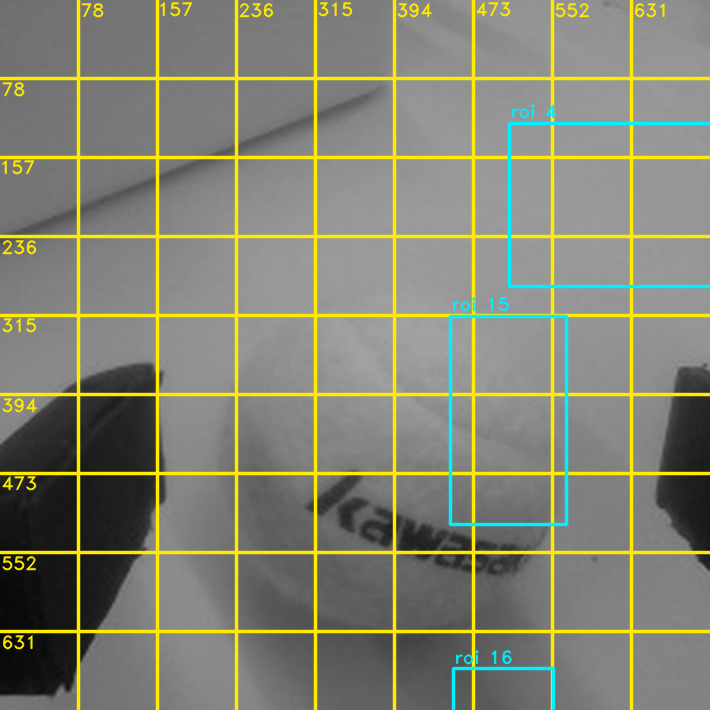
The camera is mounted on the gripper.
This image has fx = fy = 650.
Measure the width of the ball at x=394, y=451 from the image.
2.4 inches

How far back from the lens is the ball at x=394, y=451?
3.9 inches

